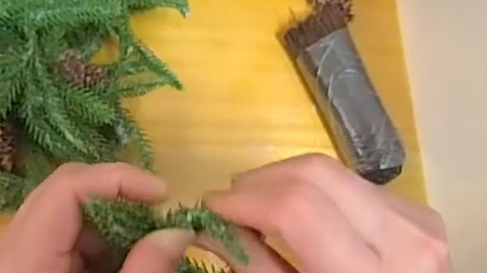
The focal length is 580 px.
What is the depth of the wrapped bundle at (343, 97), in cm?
37.0
